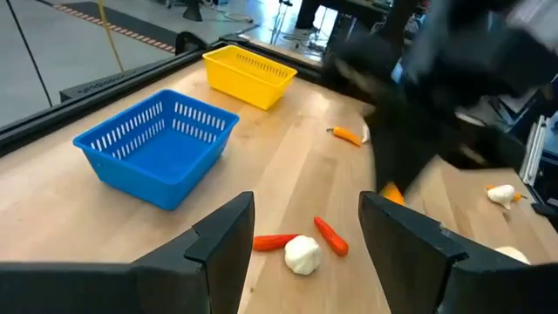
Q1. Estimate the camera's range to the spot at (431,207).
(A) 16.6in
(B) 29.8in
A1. A

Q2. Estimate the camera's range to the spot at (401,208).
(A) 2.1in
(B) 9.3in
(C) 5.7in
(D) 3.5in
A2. D

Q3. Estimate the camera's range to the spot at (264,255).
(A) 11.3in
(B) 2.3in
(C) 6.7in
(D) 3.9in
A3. A

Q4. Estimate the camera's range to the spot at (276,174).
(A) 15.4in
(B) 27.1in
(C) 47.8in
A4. A

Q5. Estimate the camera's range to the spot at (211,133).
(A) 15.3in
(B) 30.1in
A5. A

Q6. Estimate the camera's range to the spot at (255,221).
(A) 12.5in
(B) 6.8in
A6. A

